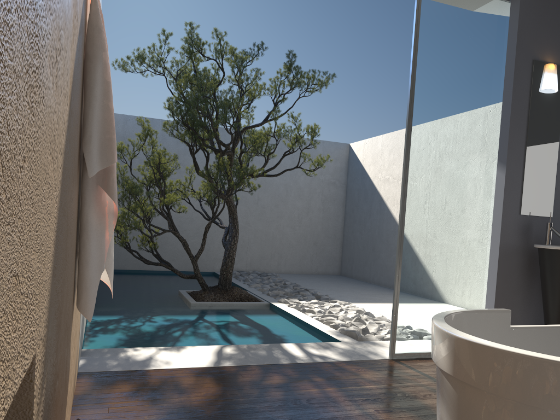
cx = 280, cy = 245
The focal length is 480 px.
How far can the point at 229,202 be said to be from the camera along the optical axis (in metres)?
6.34

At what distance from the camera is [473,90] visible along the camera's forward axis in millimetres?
3929

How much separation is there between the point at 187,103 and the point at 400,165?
14.2 feet

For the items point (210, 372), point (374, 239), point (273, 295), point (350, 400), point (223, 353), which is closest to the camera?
point (350, 400)

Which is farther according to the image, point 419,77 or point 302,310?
point 302,310

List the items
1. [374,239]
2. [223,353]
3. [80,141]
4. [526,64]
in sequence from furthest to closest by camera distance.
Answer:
[374,239]
[526,64]
[223,353]
[80,141]

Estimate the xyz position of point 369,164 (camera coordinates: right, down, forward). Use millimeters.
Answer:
(1723, -1536, 9264)

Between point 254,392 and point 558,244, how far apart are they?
9.91 ft

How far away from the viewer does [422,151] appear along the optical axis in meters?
3.80

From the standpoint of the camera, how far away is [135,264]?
8.78 metres

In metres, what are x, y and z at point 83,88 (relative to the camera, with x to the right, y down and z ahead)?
(-0.89, -0.71, 2.19)

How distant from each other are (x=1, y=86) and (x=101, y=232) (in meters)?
1.85

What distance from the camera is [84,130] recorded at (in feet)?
6.70

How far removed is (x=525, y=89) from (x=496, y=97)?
9.1 inches

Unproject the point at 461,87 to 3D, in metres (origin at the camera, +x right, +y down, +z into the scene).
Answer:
(1.46, -1.27, 3.89)

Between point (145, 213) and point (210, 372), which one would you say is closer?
point (210, 372)

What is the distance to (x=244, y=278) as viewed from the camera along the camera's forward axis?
8.40 meters

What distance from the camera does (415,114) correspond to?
3.76 m

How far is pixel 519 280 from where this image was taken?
13.4ft

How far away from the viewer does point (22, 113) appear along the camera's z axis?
0.66 m

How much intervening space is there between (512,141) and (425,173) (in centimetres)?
82

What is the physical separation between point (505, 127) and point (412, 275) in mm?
1453

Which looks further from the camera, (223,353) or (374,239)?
(374,239)
